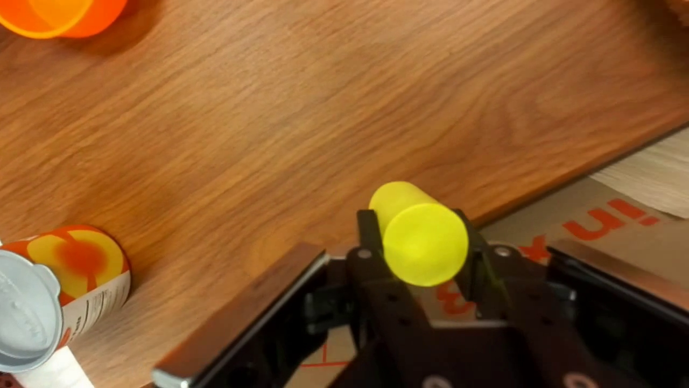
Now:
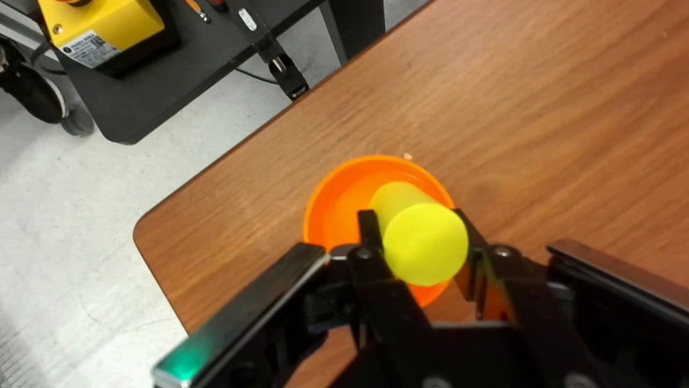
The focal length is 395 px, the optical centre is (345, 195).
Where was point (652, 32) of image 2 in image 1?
out of view
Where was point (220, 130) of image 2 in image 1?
out of view
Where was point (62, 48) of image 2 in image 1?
out of view
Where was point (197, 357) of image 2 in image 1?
on the gripper
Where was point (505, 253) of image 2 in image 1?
on the gripper
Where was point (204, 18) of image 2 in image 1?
out of view
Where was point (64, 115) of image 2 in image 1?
out of view
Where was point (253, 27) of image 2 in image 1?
out of view
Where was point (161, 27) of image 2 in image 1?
out of view
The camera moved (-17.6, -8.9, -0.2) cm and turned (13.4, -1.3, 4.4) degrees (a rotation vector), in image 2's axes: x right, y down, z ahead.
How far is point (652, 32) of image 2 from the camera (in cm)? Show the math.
Match in image 1: out of view, so can't triangulate
Depth ≈ 23.9 cm
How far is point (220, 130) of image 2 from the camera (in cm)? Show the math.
Match in image 1: out of view, so can't triangulate
Depth ≈ 105.4 cm
